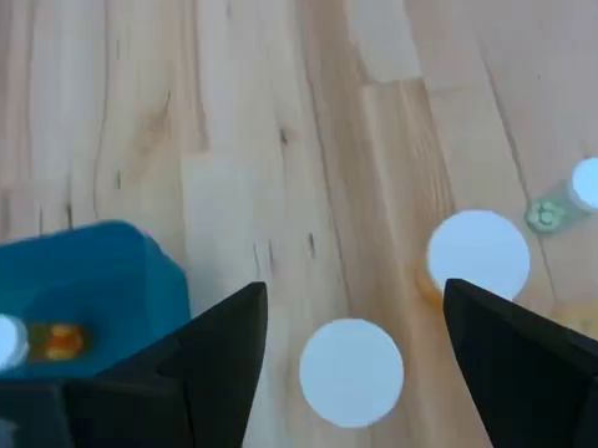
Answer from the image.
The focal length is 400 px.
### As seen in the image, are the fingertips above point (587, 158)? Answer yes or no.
No.

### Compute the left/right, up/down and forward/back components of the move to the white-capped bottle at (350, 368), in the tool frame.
0.5 centimeters right, 6.2 centimeters down and 4.8 centimeters forward.

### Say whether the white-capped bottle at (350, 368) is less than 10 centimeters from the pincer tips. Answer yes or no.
Yes.

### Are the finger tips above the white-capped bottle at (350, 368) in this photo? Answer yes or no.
Yes.

